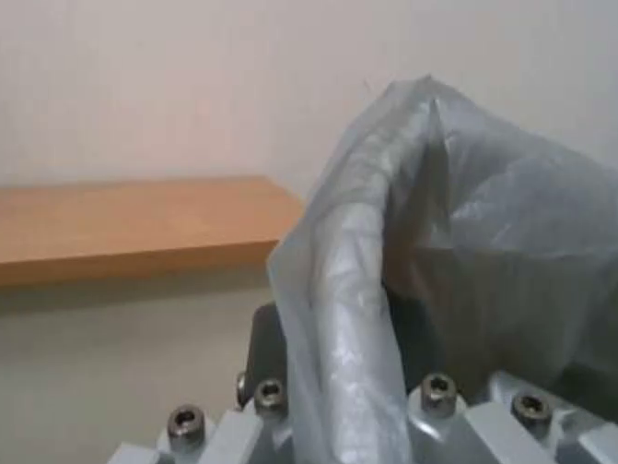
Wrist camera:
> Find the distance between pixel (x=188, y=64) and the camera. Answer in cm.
60.3 cm.
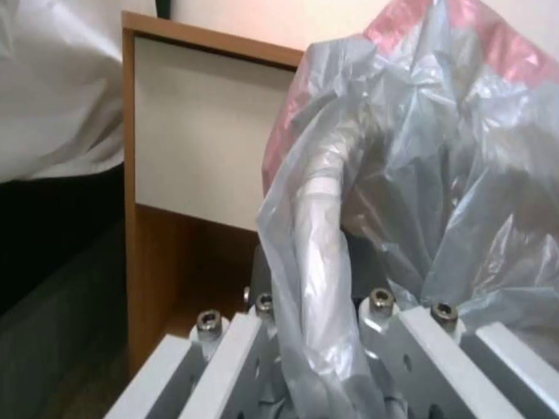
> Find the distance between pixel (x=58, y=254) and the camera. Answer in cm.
41.2 cm.
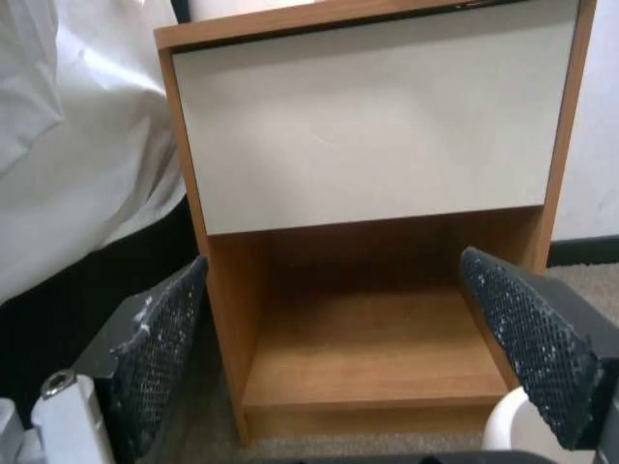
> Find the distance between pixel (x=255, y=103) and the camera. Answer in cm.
31.1 cm.
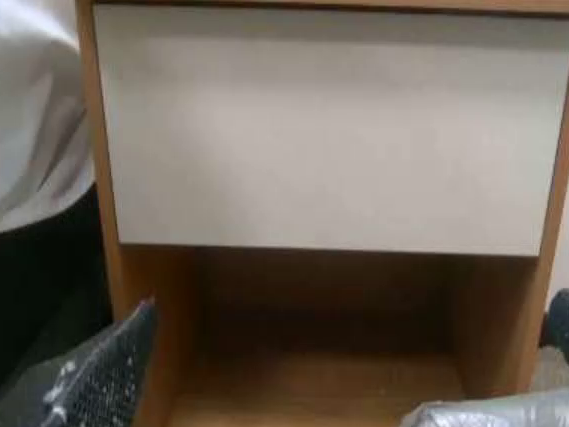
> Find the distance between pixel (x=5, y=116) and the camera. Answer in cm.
39.5 cm.
